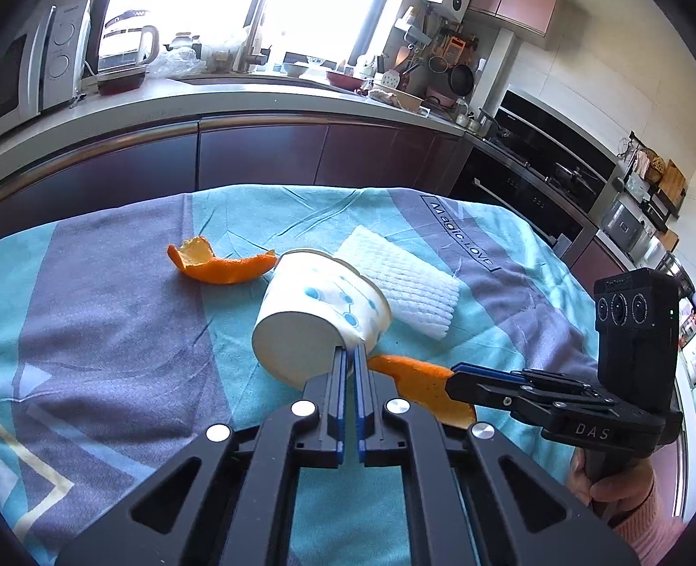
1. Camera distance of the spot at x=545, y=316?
Its depth is about 0.300 meters.
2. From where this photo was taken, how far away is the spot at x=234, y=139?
It's about 0.456 meters away.
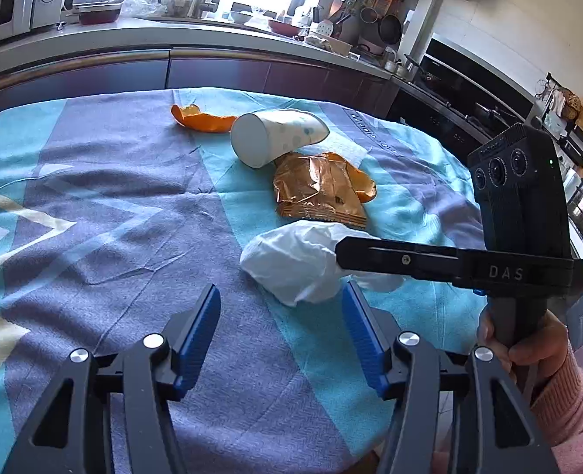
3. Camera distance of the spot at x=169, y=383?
Its depth is about 0.063 meters.
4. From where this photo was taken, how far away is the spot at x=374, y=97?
It's about 1.379 meters away.
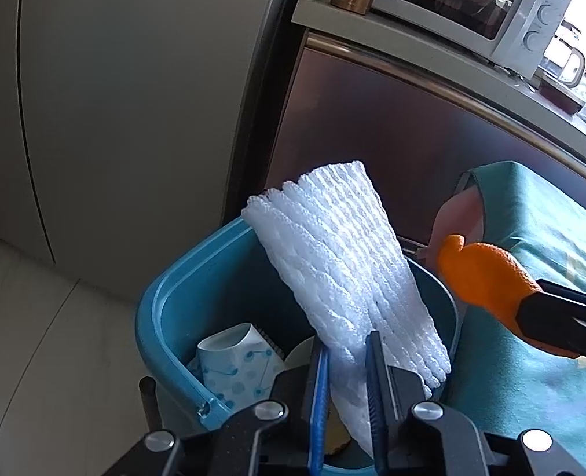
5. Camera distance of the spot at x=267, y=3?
Its depth is about 0.395 meters.
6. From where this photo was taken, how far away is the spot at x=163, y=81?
It's about 0.489 meters away.
